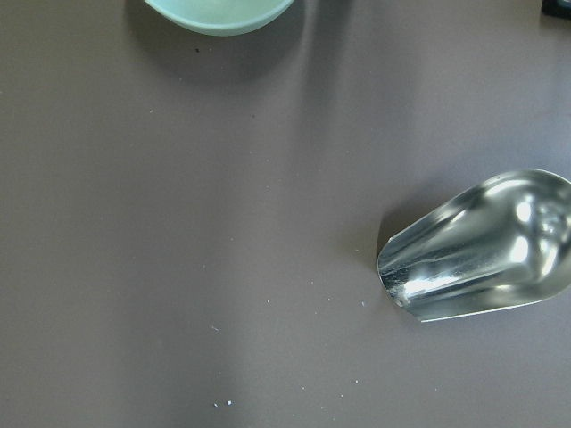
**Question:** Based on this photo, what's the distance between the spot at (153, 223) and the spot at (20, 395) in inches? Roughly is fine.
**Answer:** 7 inches.

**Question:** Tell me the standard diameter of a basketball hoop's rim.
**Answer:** 18 inches (about 46 cm)

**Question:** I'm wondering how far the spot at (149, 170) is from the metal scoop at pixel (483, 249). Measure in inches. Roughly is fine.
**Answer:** 10 inches.

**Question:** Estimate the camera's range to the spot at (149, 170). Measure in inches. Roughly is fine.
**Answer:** 13 inches.

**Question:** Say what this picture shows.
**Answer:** It shows a metal scoop on a dull grey-brown surface, with part of a pale green bowl-like object at the top edge.

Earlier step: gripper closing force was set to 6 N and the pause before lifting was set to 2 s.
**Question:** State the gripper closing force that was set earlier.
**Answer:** 6 N

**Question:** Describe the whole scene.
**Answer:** A shiny metal scoop lies on a plain grey-brown surface at the right, with its open end pointing toward the lower left. Part of a pale green, rounded object that looks like a bowl shows at the top edge, and a bit of something black is in the top right corner. A few small pale specks are scattered on the surface.

